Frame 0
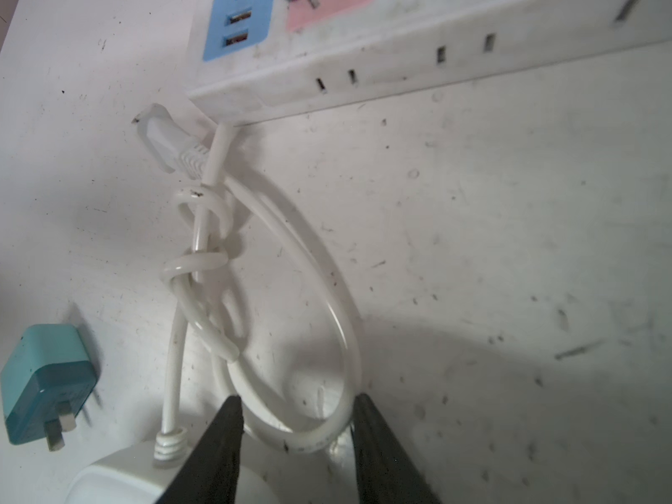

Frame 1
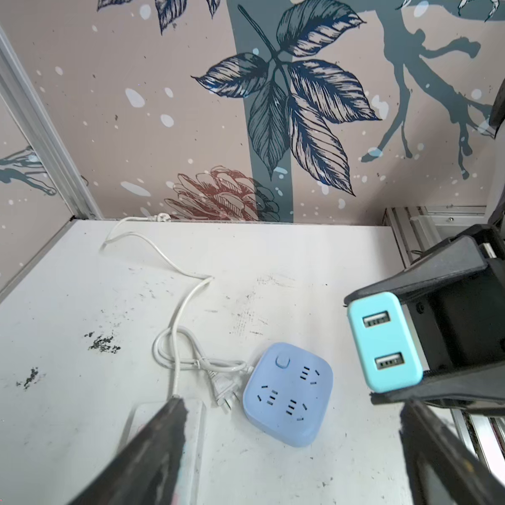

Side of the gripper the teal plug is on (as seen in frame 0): left
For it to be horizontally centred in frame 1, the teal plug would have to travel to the left.
